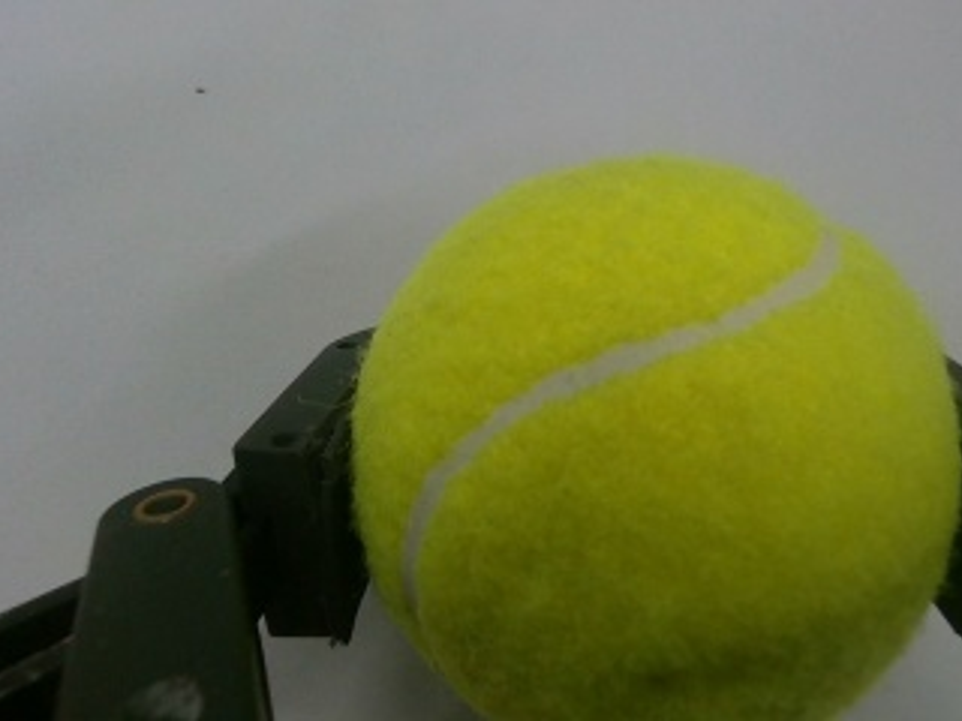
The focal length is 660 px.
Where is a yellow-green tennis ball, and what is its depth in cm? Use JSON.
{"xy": [656, 443], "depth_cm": 5.6}
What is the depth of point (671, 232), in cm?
6.1
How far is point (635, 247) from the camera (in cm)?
6.0
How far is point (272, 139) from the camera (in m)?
0.126
